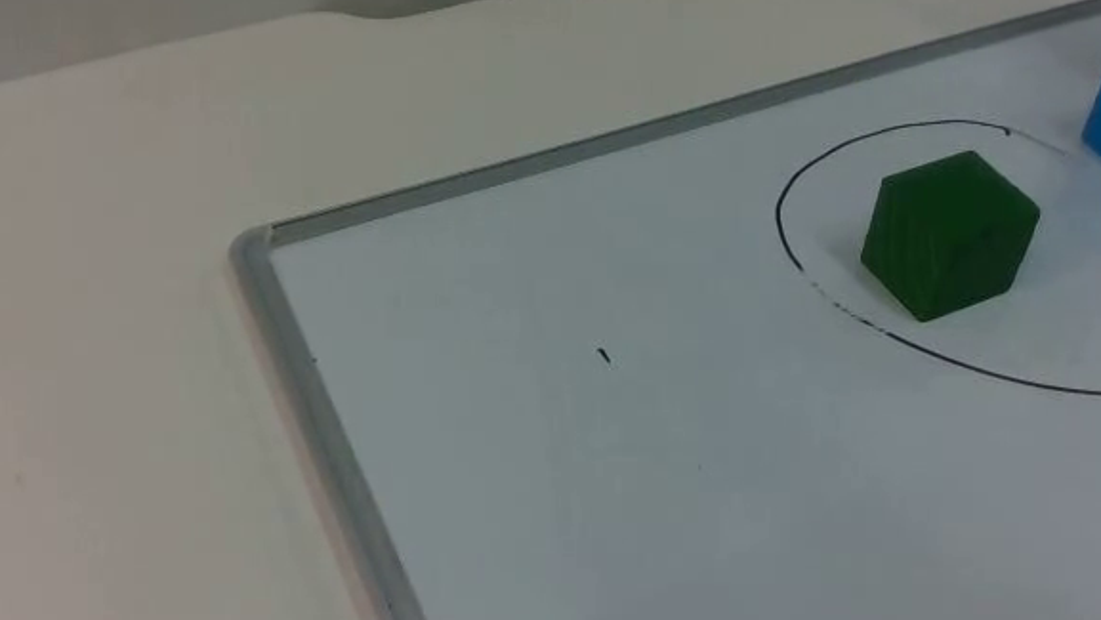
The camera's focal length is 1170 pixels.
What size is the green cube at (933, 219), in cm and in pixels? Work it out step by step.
Actual size ≈ 7.8 cm
Endpoints: (891, 176), (1005, 291)
Size in pixels = √((1005 - 891)² + (291 - 176)²) = 162 px
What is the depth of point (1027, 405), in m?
0.50
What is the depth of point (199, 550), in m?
0.46
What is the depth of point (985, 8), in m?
0.73
